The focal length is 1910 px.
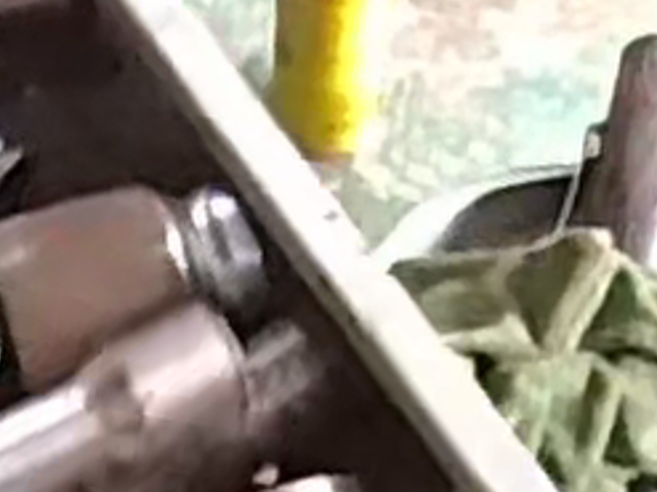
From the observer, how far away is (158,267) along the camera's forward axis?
43.1 cm

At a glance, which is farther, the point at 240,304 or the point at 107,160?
the point at 107,160

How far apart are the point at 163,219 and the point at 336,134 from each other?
0.63 meters

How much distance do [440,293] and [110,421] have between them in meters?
0.55

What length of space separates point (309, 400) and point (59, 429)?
3.51 inches

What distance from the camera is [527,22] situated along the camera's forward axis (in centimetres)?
118.6

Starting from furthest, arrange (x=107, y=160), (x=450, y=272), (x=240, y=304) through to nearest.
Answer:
(x=450, y=272) → (x=107, y=160) → (x=240, y=304)

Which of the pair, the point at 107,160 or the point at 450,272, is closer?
the point at 107,160

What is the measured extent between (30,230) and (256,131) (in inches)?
2.24

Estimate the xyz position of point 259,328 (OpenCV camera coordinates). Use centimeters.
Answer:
(-1.6, 1.9, 44.0)

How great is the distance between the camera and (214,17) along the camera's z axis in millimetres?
1168

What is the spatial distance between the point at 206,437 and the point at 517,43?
2.576ft

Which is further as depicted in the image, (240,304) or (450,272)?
(450,272)

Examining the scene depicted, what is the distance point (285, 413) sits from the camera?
1.400 feet

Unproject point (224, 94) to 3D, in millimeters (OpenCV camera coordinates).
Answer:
(-25, -36, 452)

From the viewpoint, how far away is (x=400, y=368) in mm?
400

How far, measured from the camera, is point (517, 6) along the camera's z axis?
119.7cm

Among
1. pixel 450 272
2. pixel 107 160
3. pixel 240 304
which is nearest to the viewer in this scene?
pixel 240 304

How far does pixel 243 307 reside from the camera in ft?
1.45

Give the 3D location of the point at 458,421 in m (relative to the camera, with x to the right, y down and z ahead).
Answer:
(0.027, 0.036, 0.395)

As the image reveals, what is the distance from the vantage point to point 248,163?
0.43 m

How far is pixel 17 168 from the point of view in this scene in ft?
1.59

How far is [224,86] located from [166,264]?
4.9 cm
